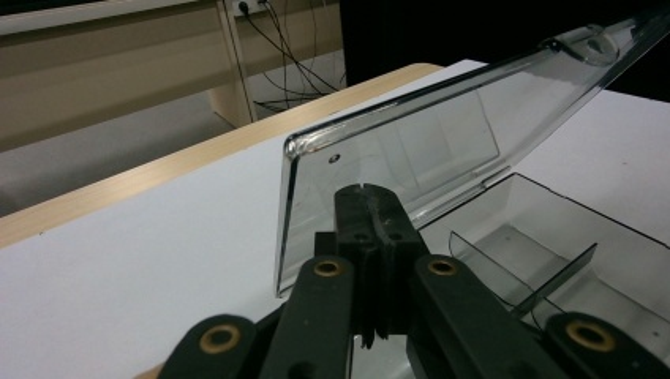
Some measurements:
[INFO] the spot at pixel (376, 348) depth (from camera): 7.5 in
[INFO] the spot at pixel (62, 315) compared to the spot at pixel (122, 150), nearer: the spot at pixel (62, 315)
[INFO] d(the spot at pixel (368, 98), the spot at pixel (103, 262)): 15.7 in
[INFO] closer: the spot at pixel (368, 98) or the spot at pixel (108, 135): the spot at pixel (368, 98)
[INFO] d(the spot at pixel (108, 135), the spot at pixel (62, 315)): 87.8 in
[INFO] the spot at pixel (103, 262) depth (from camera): 10.4 in
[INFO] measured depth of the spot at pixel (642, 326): 7.5 in
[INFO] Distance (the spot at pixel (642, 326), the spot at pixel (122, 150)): 86.3 in
